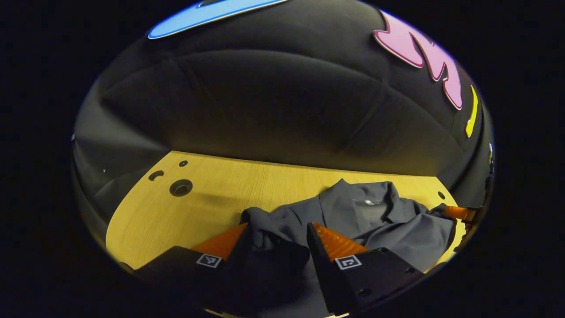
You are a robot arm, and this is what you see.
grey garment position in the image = column 375, row 225
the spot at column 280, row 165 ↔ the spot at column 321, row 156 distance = 10.2 centimetres
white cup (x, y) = Not in this picture
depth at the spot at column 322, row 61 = 14.0 centimetres
